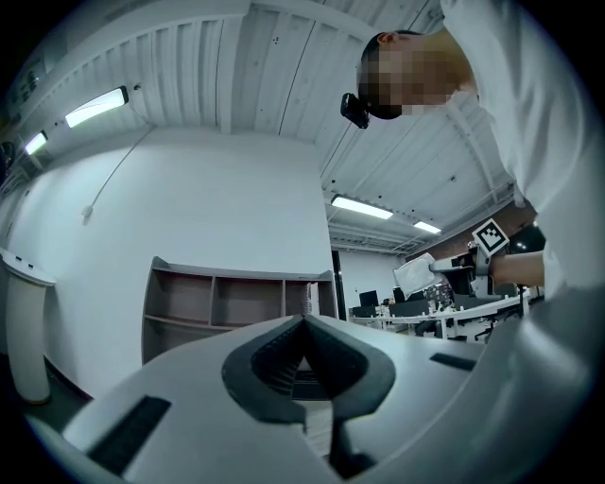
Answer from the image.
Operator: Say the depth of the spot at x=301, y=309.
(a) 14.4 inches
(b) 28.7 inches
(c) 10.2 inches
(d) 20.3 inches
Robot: b
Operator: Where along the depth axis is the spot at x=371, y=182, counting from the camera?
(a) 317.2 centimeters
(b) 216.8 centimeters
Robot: b
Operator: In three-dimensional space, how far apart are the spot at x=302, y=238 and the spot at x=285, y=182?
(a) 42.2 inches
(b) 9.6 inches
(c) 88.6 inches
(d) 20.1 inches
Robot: d
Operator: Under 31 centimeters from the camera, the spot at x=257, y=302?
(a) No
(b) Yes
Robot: a
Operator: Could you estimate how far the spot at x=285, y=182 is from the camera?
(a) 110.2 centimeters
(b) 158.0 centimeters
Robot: a
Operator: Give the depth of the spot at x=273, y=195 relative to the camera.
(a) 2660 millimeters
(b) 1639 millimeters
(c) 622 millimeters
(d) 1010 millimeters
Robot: d
